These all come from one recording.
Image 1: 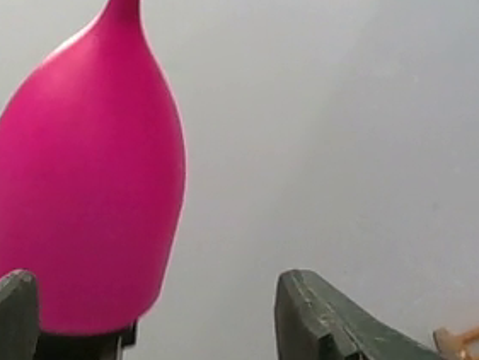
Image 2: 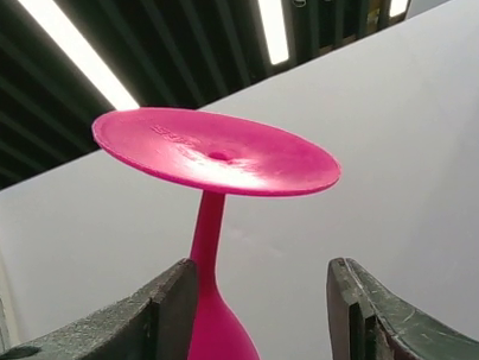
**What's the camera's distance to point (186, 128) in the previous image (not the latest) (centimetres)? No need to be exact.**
72 centimeters.

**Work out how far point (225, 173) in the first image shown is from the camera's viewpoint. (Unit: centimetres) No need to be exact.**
72 centimeters.

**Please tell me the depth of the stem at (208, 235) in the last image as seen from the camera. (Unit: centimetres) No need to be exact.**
15 centimeters.

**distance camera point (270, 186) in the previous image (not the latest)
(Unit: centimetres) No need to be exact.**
71 centimeters.

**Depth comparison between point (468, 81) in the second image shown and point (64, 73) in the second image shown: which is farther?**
Point (64, 73) in the second image shown.

